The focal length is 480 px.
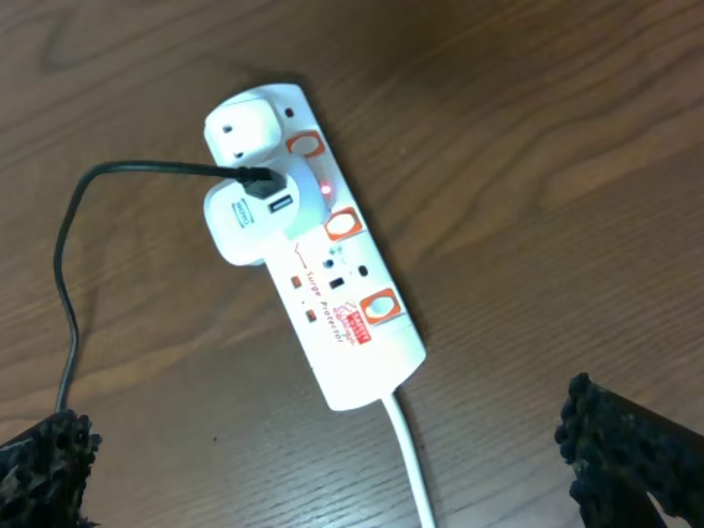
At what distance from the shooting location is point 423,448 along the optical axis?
29.8cm

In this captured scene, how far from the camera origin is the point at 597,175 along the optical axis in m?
0.294

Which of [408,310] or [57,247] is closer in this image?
[408,310]

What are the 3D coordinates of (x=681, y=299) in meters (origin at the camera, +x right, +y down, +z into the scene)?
(0.184, 0.020, 0.285)

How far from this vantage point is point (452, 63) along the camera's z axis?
0.308 metres

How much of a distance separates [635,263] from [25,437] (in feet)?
1.006

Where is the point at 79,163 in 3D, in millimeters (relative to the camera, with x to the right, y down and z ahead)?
(-204, -76, 338)

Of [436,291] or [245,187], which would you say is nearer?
[245,187]

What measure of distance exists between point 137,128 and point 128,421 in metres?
0.211

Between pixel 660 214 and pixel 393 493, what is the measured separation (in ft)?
0.746

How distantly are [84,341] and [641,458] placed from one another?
35.0cm

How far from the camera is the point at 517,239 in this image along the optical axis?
0.978ft

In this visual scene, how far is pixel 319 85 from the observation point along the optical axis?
31.8 centimetres

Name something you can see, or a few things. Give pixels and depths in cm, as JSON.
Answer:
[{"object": "socket", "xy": [333, 279], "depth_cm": 28.4}, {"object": "charger", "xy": [63, 294], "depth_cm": 32.7}]

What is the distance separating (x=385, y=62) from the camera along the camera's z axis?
314mm

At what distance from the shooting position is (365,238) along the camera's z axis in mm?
290

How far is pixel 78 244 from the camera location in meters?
0.334

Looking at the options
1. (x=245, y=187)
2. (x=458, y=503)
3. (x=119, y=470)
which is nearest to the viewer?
(x=245, y=187)
